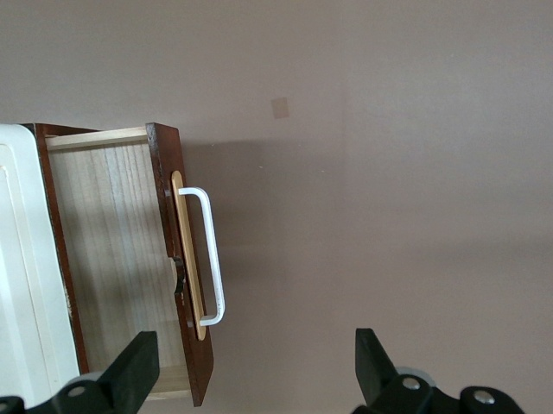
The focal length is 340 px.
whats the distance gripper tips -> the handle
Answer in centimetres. 26.5 centimetres.
